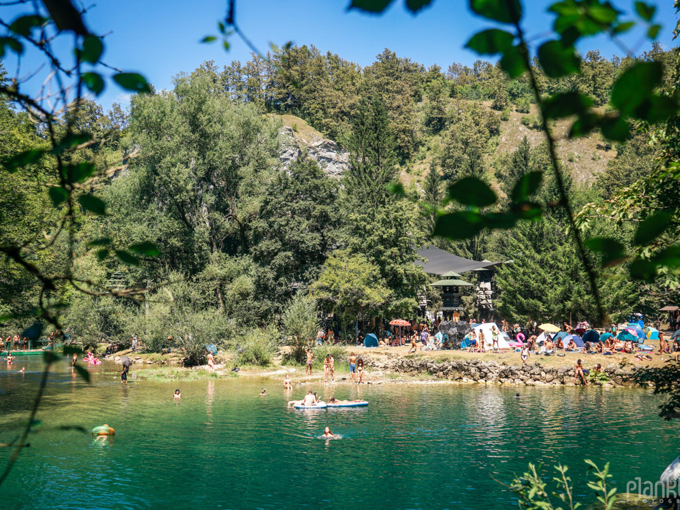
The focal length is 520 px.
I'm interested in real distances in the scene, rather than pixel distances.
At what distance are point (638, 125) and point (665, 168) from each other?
806mm

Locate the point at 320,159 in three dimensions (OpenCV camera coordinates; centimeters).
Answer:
(-304, -1471, 7985)

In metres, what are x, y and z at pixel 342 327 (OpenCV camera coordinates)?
(0.19, 5.38, 38.75)

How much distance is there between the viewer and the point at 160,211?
43100mm

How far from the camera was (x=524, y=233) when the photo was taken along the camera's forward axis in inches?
1549

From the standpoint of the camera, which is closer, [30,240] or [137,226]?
[30,240]

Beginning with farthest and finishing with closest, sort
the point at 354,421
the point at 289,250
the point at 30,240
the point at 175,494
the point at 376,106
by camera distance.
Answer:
the point at 376,106 → the point at 289,250 → the point at 354,421 → the point at 175,494 → the point at 30,240

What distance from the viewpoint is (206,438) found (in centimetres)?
1659

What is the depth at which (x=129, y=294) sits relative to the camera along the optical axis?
173cm

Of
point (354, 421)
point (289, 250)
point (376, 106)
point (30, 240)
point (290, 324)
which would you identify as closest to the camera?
point (30, 240)

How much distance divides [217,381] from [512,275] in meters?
22.7

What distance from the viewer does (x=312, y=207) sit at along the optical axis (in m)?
40.7

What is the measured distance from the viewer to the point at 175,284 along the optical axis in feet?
118

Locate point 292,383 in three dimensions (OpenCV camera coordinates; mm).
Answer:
(-2473, 6637, 26887)

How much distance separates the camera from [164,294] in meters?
38.6

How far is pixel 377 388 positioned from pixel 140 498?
15.8 metres

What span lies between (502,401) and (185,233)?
28.7 metres

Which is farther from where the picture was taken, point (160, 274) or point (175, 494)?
point (160, 274)

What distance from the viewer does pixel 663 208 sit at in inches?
294

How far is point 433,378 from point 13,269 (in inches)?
809

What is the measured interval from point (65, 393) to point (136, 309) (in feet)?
50.0

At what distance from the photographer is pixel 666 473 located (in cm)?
828

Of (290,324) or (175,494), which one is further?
(290,324)
